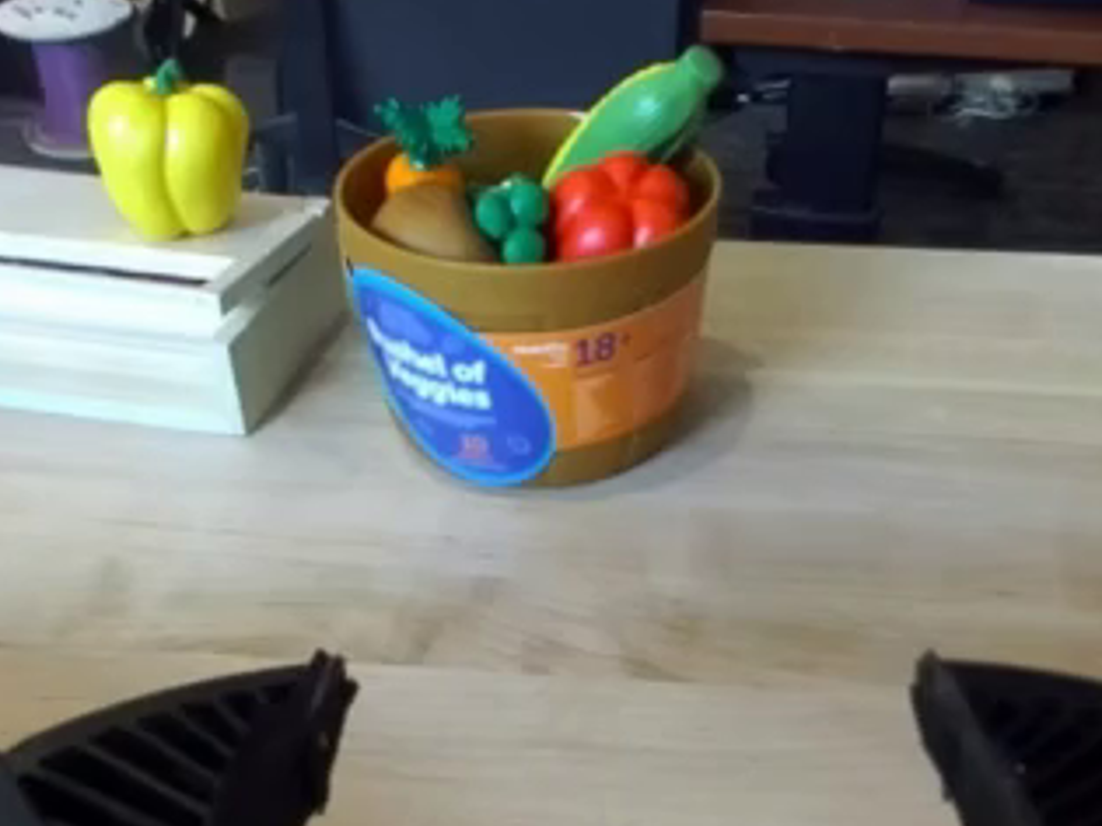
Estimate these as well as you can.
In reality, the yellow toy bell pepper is 59 mm wide.
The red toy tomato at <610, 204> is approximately 45 mm in width.
